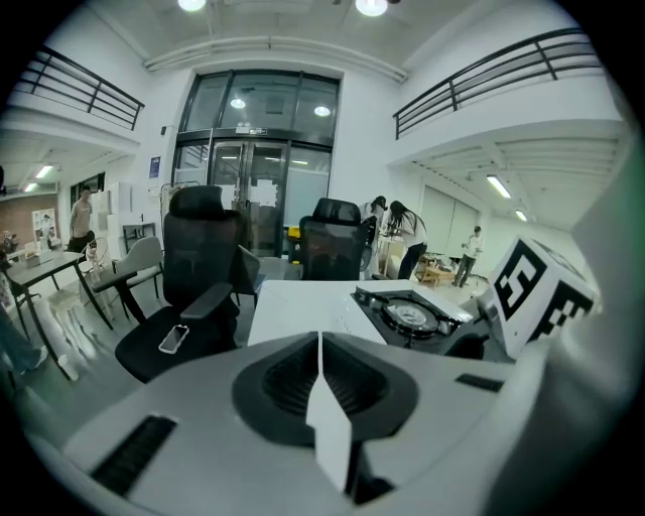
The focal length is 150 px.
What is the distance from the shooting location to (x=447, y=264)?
12.648ft

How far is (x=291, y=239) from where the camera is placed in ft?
9.92

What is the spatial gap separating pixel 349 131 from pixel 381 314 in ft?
11.61

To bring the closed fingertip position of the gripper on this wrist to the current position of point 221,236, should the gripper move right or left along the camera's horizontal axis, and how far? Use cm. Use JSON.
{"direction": "left", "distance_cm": 51.1}

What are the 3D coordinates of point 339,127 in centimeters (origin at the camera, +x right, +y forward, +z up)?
(37.8, 249.8, 262.3)

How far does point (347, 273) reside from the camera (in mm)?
1122

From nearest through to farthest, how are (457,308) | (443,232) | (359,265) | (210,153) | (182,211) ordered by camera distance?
(457,308) < (182,211) < (359,265) < (210,153) < (443,232)

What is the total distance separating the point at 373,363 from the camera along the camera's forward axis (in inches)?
2.45

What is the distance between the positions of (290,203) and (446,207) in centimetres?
426.7

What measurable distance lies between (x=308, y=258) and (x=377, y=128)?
3.43 metres

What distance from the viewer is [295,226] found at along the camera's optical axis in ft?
10.55

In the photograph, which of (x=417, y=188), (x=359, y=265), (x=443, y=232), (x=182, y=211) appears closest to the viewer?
(x=182, y=211)

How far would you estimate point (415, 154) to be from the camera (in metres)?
2.12

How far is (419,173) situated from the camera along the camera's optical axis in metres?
3.04

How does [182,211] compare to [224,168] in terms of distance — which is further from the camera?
[224,168]

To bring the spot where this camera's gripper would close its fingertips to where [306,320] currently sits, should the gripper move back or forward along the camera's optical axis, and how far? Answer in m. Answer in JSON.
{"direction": "forward", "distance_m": 0.267}

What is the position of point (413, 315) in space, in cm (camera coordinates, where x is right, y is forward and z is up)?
(21.1, 30.1, -13.2)

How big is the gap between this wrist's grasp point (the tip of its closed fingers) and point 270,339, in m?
0.25

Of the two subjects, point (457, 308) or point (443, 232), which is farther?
point (443, 232)

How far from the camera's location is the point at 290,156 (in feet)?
9.16

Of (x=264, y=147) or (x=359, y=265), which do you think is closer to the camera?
(x=359, y=265)

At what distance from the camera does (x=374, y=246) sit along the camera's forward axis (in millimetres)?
2375

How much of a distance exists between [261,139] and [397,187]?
3.10 metres

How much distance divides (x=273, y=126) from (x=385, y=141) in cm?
239.0

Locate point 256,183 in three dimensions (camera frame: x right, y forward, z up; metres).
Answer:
(-1.303, 2.801, 1.510)

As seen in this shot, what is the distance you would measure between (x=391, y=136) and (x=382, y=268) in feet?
9.71

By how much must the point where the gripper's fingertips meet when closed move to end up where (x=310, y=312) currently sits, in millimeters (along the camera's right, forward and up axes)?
(-34, 302, -102)
